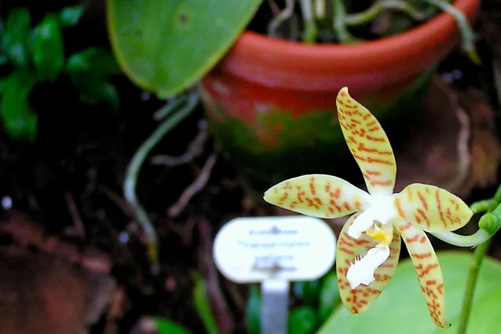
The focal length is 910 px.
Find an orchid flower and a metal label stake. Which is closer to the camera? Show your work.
Orchid flower: at (377, 214), depth: about 31.6 cm
Metal label stake: at (275, 268), depth: about 40.6 cm
Depths: 31.6 < 40.6
Answer: orchid flower
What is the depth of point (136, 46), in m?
0.44
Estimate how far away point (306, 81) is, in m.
0.44
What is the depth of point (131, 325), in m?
0.54
